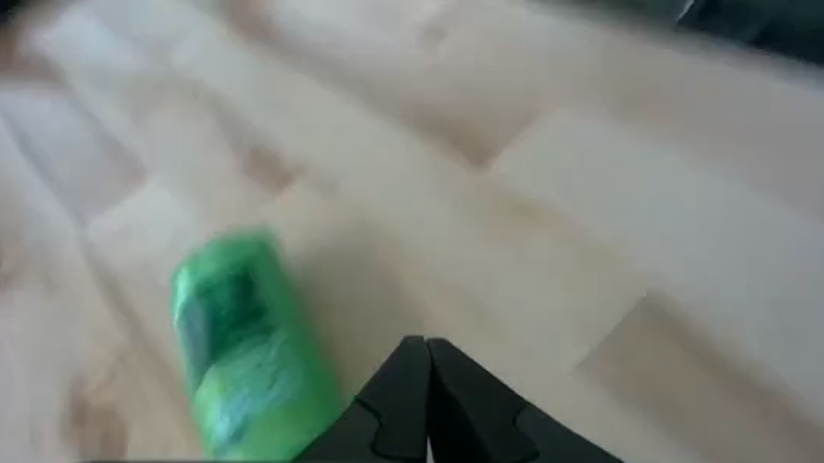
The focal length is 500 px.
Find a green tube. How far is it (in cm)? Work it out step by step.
Position in the image: (239, 348)
Edges: (183, 377), (309, 326)
Size in the image = √((309 - 183)² + (377 - 326)²) = 136 px
Physical size ≈ 3.7 cm
Depth = focal length · physical size / size in the image = 500 · 3.7 / 136 = 13.6 cm
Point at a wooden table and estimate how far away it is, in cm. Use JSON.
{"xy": [621, 246], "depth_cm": 15.0}
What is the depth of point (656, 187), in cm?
15.8
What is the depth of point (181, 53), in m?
0.288
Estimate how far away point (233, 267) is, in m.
0.147
